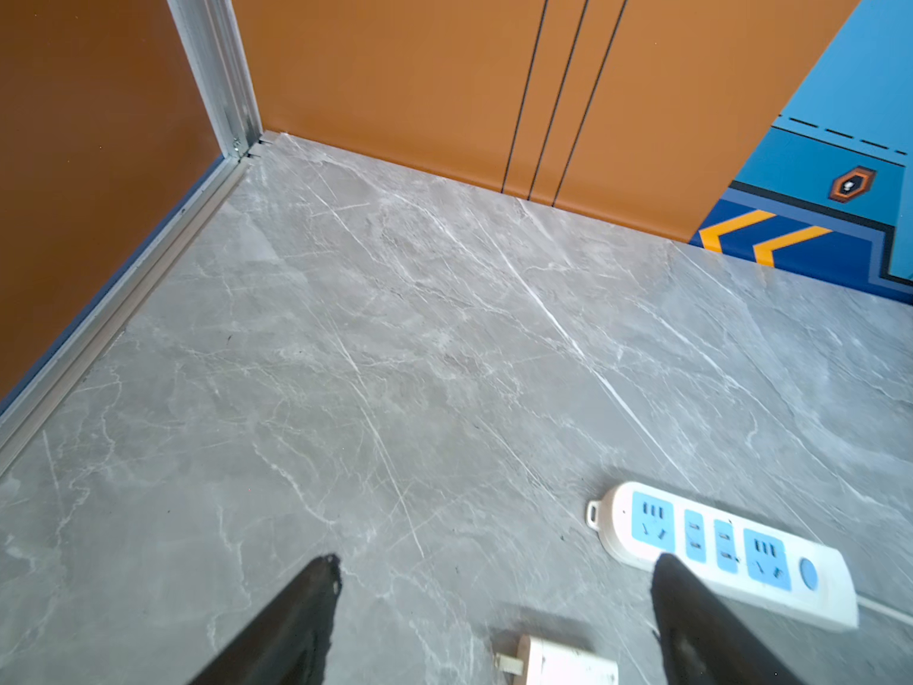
measured fingertip distance to the power strip seen at (760, 566) (centimetres) = 29
pre-approach TCP alignment for the white charger block seen at (566, 682) (centimetres; count right and up as positive) = [+4, -18]
